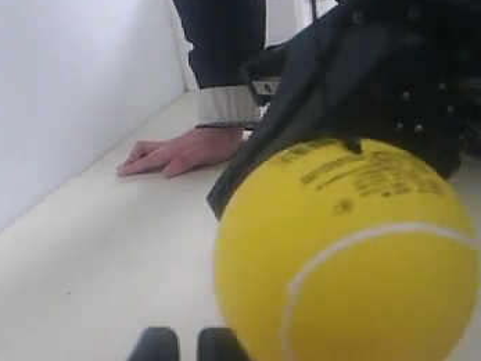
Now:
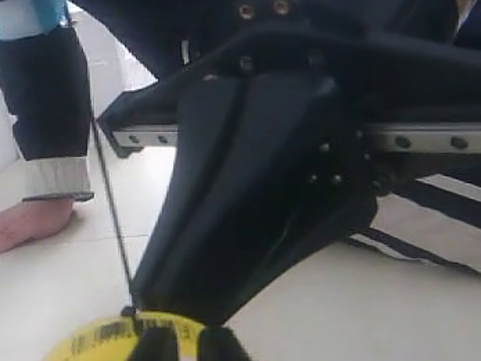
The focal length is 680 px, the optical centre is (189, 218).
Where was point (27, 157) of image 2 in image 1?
[201, 85]
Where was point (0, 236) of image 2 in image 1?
[174, 160]
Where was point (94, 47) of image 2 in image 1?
out of view
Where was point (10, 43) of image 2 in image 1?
out of view
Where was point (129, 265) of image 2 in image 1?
hidden
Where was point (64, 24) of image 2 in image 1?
out of view
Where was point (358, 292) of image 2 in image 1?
out of view
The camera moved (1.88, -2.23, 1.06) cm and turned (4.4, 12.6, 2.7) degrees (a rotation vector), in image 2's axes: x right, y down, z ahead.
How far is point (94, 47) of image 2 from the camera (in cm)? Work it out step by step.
Same point in image 1: out of view, so can't triangulate
Depth ≈ 103.9 cm
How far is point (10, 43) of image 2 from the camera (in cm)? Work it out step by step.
Same point in image 1: out of view, so can't triangulate
Depth ≈ 75.5 cm
